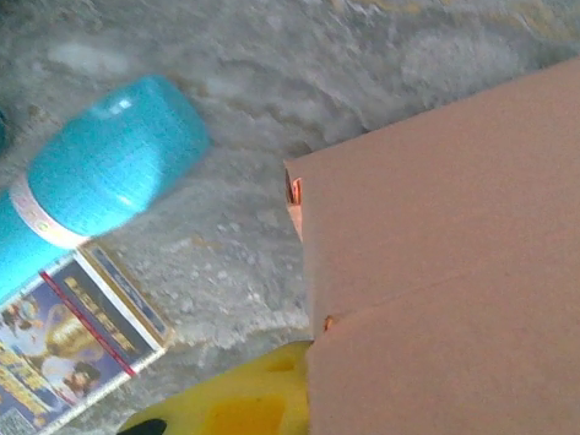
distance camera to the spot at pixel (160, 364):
23.8 cm
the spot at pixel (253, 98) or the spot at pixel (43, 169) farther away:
The spot at pixel (253, 98)
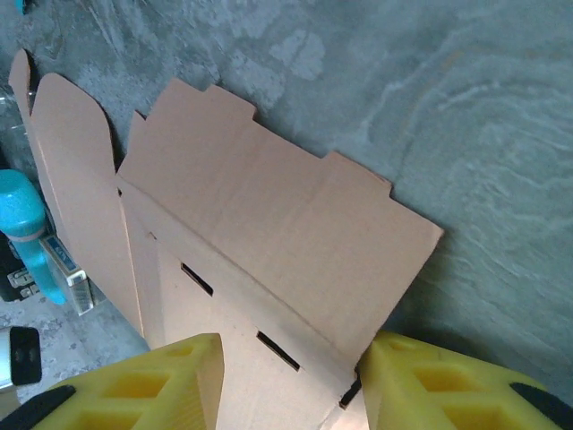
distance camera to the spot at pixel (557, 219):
6.6 cm
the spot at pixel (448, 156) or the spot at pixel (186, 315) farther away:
The spot at pixel (186, 315)
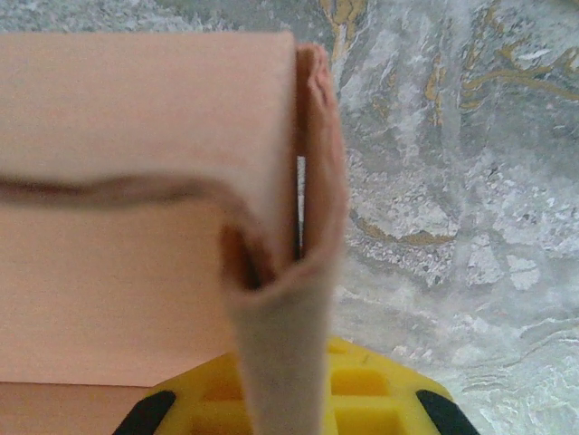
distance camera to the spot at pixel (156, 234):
7.8 cm
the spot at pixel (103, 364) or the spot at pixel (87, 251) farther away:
The spot at pixel (103, 364)
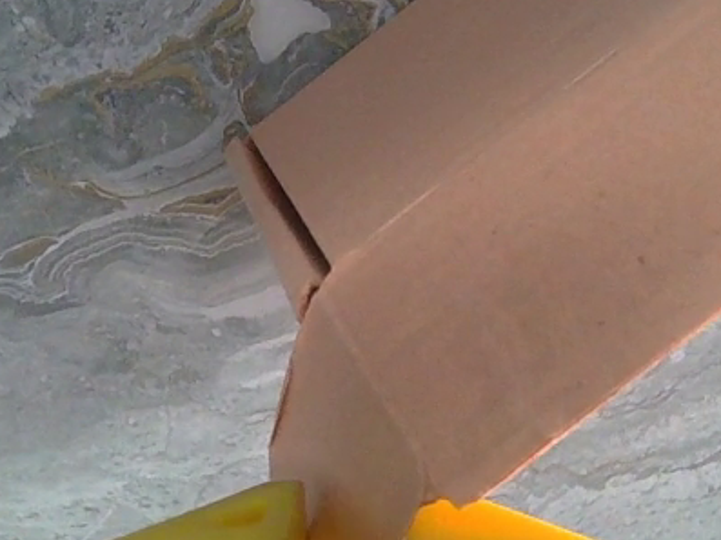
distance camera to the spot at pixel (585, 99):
9.5 cm
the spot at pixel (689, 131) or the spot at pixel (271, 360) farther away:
The spot at pixel (271, 360)
